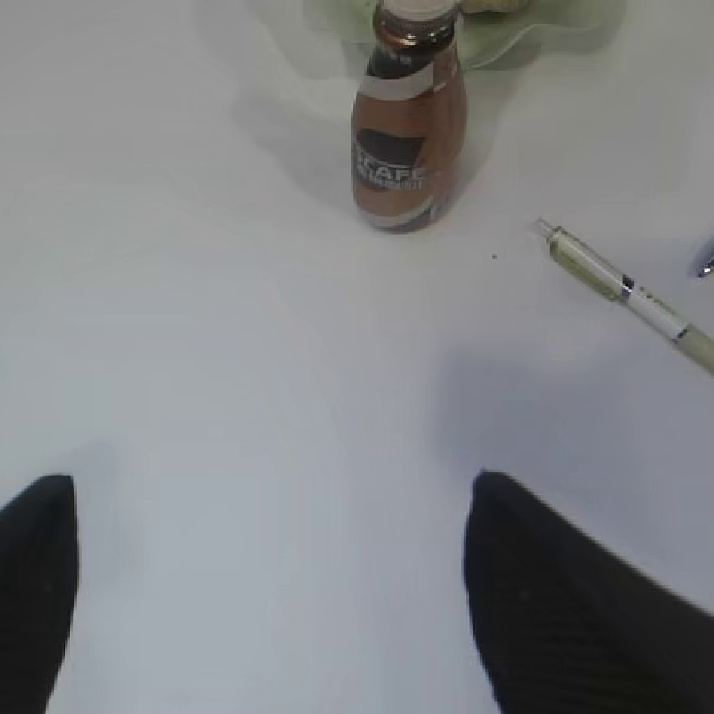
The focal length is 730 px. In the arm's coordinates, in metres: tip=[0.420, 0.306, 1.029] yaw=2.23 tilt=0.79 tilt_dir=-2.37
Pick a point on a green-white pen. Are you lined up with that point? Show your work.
Green-white pen: at (568, 249)
Going straight down, the gripper lands at: (321, 614)
Offset right in the image ≈ 0.140 m
Offset up in the image ≈ 0.189 m
Image right, in the arm's axes = (cos(yaw), sin(yaw)) = (cos(2.23), sin(2.23)) = (-0.612, 0.790)
Image up, in the arm's axes = (-sin(yaw), cos(yaw)) = (-0.790, -0.612)
Move = offset right × image right + offset up × image up = 0.140 × (-0.612, 0.790) + 0.189 × (-0.790, -0.612) = (-0.235, -0.005) m
Target = tip + move = (0.420, 0.306) + (-0.235, -0.005) = (0.185, 0.301) m
Length of the move = √((-0.235)² + (-0.005)²) = 0.235 m
Lined up (within 0.02 m)? 0.235 ≥ 0.02, so no
